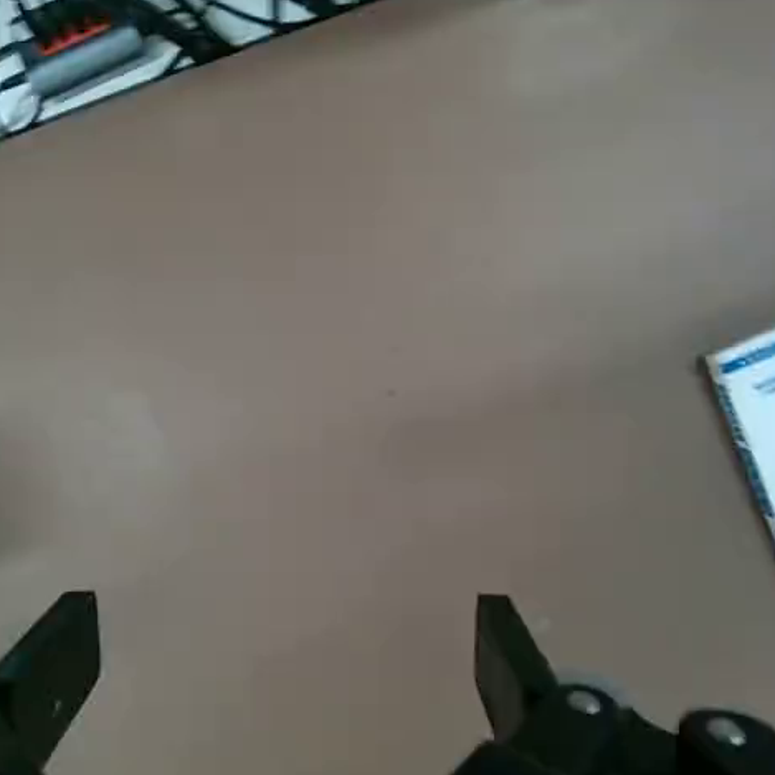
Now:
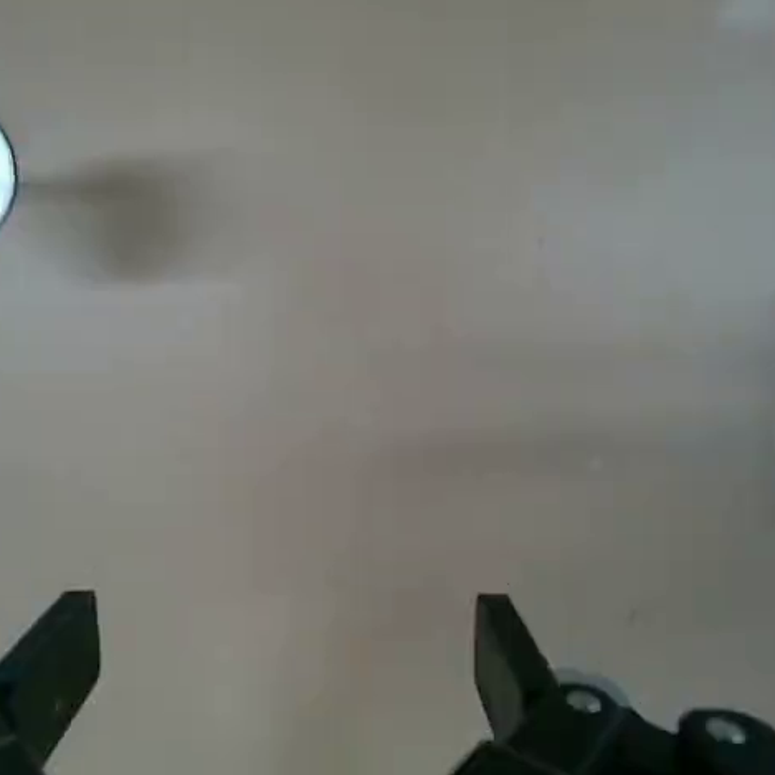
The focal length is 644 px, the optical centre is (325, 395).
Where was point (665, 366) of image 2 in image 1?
[586, 489]
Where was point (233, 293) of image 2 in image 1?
[65, 554]
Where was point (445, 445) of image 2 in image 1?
[358, 656]
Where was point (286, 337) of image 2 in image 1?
[138, 586]
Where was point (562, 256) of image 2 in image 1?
[420, 402]
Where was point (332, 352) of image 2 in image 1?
[195, 588]
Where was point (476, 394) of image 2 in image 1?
[375, 587]
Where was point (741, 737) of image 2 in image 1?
on the gripper
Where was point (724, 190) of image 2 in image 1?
[582, 271]
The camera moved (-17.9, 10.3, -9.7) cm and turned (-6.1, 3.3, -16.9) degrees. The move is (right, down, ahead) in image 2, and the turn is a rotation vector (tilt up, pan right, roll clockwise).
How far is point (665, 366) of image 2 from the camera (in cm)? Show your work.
Same point in image 1: (586, 489)
Lens distortion: small
Without the rotation = (586, 489) rotated by (6.1, -3.3, 16.9) degrees = (514, 483)
Shift in x = 514 − 665 = -151 px
Pixels from centre = 514 − 325 = 189 px
Depth = (focal length × move right − pixels from centre × move ahead) ÷ shift = (644 × (-17.9) − 189 × (-9.7)) ÷ (-151) = (-11527.6 − (-1833.3)) ÷ (-151) = -9694.3 ÷ (-151) = 64.2 cm
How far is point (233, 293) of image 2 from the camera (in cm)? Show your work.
Same point in image 1: (65, 554)
Lens distortion: small
Without the rotation = (65, 554) rotated by (6.1, -3.3, 16.9) degrees = (-1, 399)
Shift in x = -1 − 233 = -234 px
Pixels from centre = -1 − 325 = -326 px
Depth = (focal length × move right − pixels from centre × move ahead) ÷ shift = (644 × (-17.9) − (-326) × (-9.7)) ÷ (-234) = (-11527.6 − 3162.2) ÷ (-234) = -14689.8 ÷ (-234) = 62.8 cm
